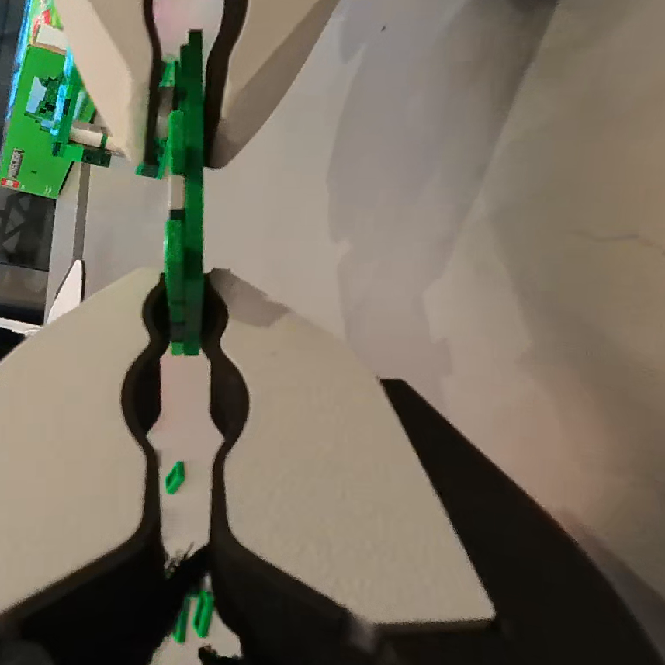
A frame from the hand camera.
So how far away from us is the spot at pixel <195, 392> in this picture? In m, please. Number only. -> 0.269
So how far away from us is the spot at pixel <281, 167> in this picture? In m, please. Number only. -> 0.230
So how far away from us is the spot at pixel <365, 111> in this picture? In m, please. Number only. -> 0.190
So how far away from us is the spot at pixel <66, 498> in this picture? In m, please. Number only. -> 0.071
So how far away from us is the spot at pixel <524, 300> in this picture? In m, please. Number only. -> 0.136
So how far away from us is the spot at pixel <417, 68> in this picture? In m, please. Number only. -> 0.174
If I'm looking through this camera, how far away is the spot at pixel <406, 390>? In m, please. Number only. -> 0.099
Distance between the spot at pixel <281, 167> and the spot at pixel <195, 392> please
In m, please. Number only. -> 0.104
